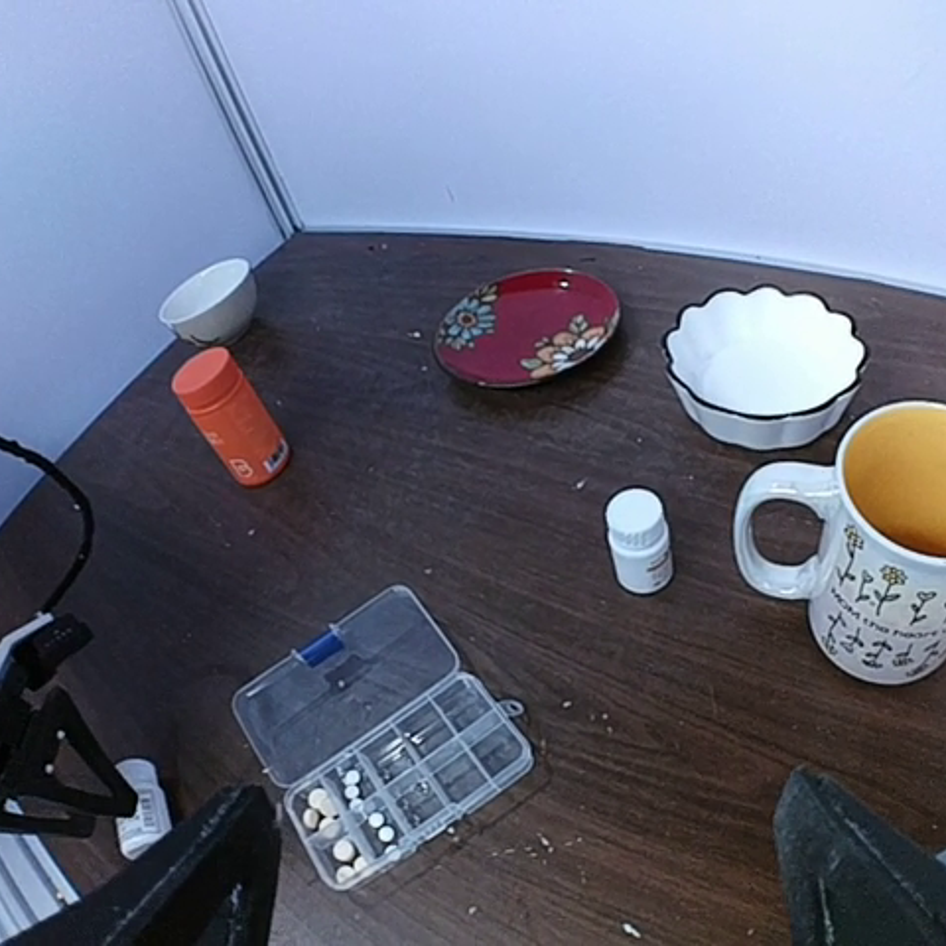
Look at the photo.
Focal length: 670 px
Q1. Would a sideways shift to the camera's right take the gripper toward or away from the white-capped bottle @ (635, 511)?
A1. toward

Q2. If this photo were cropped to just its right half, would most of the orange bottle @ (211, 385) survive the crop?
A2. no

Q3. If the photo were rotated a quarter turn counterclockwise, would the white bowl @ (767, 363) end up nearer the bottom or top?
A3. top

